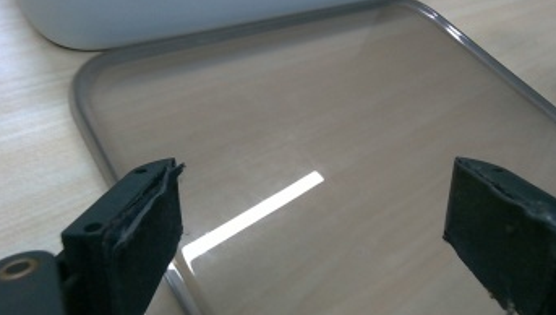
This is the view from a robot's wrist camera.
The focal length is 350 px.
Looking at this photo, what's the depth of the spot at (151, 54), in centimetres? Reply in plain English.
From the viewpoint of this photo, the spot at (151, 54) is 20.9 cm away.
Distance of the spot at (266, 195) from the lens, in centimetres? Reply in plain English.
Looking through the camera, the spot at (266, 195) is about 17.3 cm away.
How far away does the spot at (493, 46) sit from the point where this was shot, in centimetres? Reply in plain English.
From where the picture was taken, the spot at (493, 46) is about 34.0 cm away.
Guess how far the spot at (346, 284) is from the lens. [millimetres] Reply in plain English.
Looking through the camera, the spot at (346, 284) is about 157 mm away.
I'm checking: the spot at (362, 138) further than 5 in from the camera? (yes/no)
yes
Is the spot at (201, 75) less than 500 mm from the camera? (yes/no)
yes
